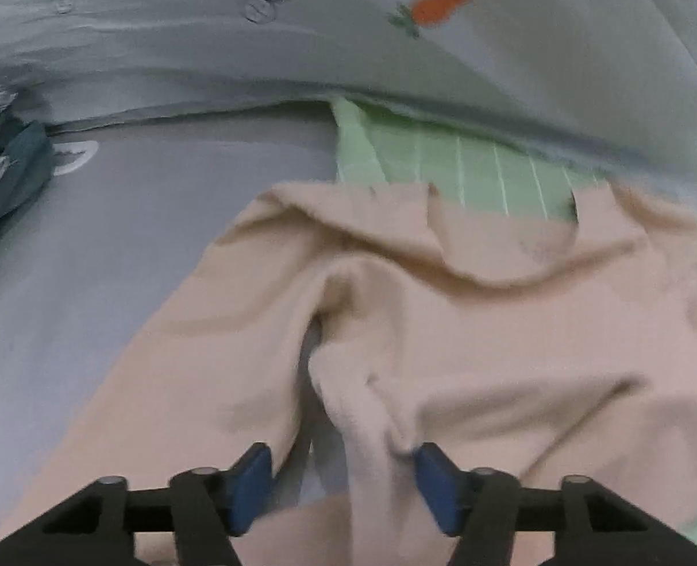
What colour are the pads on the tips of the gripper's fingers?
The pads on the fingertips are blue.
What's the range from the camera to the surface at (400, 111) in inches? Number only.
14.9
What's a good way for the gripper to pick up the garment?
Pinch a raised fold and lift gently.
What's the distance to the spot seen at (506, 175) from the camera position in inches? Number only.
13.5
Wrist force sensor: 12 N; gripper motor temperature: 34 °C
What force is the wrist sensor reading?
12 N
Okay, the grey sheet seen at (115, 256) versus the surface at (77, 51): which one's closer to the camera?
grey sheet seen at (115, 256)
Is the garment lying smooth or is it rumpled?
Rumpled, with several folds.
